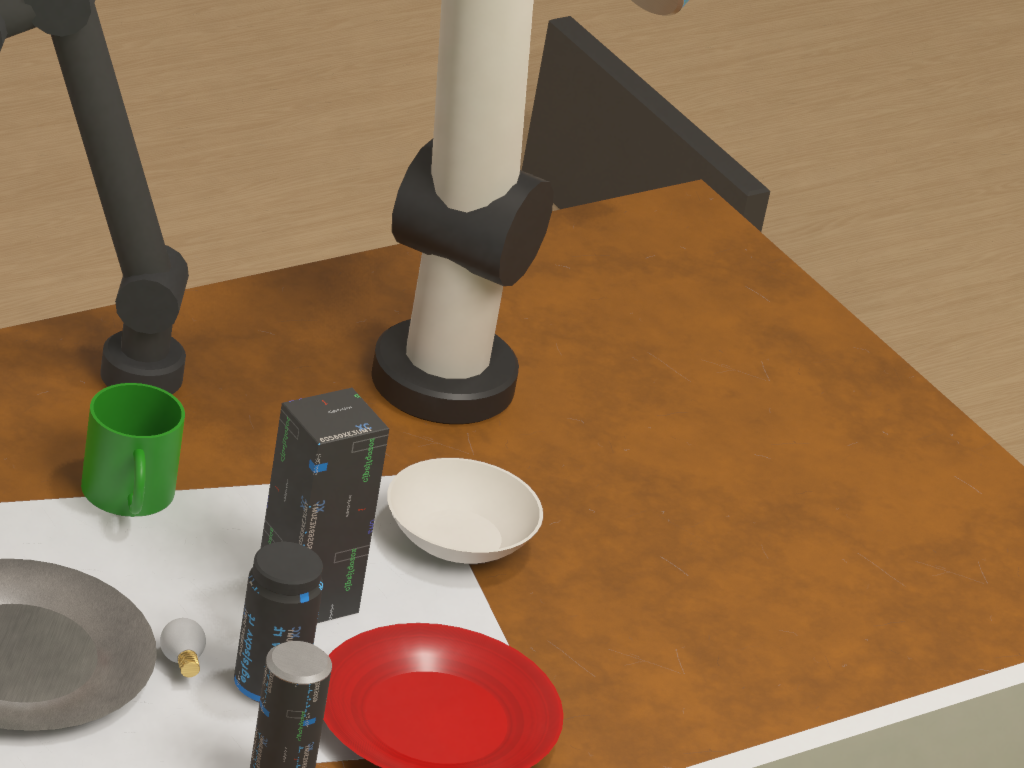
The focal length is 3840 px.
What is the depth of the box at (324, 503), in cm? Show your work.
Real span ≈ 9.3 cm
Opposite edges: (268, 495), (375, 511)
Span in pixels = √((375 - 268)² + (511 - 495)²) = 108 px
Depth = focal length · real span / span in pixels = 3840 · 9.3 / 108 = 330.7 cm
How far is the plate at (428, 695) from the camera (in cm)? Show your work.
Real span ≈ 19.8 cm
Opposite edges: (327, 695), (558, 695)
Span in pixels = 558 - 327 = 231 px
Depth = focal length · real span / span in pixels = 3840 · 19.8 / 231 = 329.1 cm
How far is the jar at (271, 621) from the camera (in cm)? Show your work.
Real span ≈ 6.1 cm
Opposite edges: (242, 617), (315, 628)
Span in pixels = √((315 - 242)² + (628 - 617)²) = 74 px
Depth = focal length · real span / span in pixels = 3840 · 6.1 / 74 = 316.5 cm
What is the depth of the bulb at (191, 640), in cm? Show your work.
Real span ≈ 3.7 cm
Opposite edges: (170, 659), (203, 630)
Span in pixels = √((203 - 170)² + (659 - 630)²) = 44 px
Depth = focal length · real span / span in pixels = 3840 · 3.7 / 44 = 322.9 cm
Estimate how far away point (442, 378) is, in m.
3.61
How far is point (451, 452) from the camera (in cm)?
357.8
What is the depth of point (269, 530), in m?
3.32
